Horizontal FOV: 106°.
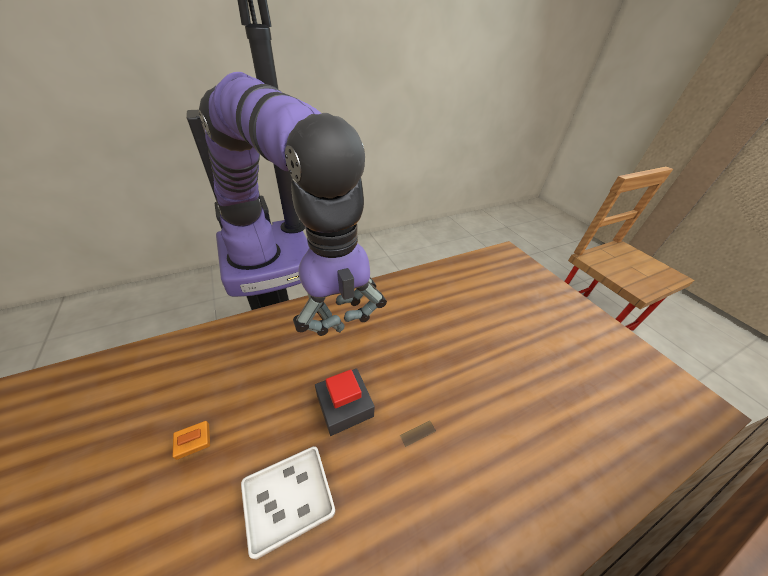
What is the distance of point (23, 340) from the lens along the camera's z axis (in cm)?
171.1

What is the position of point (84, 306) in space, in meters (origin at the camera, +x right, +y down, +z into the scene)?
(-1.967, 0.121, 1.923)

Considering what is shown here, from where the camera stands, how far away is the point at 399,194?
263.8 centimetres

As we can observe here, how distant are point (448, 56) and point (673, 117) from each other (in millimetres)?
1685

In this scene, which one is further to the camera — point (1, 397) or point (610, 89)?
point (610, 89)

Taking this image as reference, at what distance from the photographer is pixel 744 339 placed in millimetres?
2015

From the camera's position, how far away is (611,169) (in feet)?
9.103

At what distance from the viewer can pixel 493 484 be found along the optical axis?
0.559m

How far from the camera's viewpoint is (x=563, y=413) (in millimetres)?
670

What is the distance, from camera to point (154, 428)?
1.970ft

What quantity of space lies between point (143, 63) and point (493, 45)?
2.235m

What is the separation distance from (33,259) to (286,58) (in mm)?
1944

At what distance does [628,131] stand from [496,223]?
130.2 centimetres

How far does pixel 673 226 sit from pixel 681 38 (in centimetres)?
136.8

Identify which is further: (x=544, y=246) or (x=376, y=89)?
(x=544, y=246)

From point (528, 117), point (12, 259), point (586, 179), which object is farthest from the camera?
point (586, 179)

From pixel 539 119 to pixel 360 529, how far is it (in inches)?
134.50

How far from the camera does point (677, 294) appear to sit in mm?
2333

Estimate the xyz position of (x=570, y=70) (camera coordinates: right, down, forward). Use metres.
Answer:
(1.654, -1.929, 2.598)

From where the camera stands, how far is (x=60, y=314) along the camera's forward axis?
186.5cm

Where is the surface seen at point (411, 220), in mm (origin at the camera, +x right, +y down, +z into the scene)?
(272, -667, 2896)

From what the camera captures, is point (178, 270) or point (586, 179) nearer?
point (178, 270)

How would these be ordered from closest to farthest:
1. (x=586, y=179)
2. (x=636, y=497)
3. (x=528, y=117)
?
(x=636, y=497) < (x=528, y=117) < (x=586, y=179)
